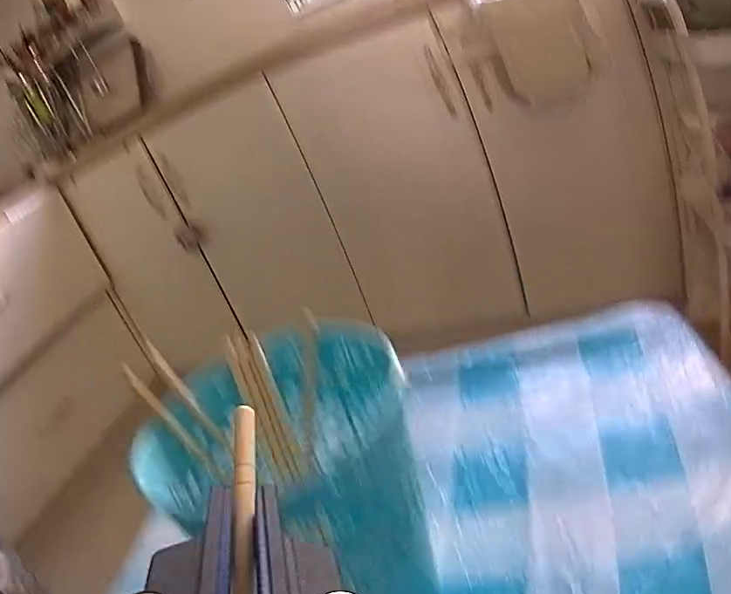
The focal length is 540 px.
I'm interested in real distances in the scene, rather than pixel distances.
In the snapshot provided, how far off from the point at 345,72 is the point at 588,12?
1.598 feet

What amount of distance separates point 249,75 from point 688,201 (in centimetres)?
87.1

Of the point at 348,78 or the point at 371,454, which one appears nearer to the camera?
the point at 371,454

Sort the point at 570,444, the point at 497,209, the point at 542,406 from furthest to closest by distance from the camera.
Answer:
the point at 497,209 → the point at 542,406 → the point at 570,444

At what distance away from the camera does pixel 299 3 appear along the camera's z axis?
1448 millimetres

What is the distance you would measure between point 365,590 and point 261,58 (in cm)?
103.3

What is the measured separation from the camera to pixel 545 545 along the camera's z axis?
0.955 ft

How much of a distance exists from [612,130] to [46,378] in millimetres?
1410

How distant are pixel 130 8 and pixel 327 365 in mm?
1745

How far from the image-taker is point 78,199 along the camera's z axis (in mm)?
1306

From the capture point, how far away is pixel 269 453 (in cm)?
27.3

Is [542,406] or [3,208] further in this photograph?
[3,208]

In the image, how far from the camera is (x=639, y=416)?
351 millimetres

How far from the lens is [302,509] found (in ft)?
0.631

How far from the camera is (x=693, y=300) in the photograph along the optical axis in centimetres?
85.6

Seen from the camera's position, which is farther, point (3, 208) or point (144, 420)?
point (144, 420)

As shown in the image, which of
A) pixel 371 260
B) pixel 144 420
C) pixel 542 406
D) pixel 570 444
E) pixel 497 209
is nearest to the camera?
pixel 570 444

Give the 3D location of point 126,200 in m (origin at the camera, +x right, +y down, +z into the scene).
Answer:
(-0.598, -0.264, 1.271)

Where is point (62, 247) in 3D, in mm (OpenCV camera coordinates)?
(-802, -156, 1278)

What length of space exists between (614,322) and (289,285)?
0.942 meters

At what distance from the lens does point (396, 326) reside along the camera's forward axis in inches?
50.33

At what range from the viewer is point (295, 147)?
43.54 inches

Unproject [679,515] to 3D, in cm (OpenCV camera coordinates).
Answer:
(20.0, 11.9, 26.7)
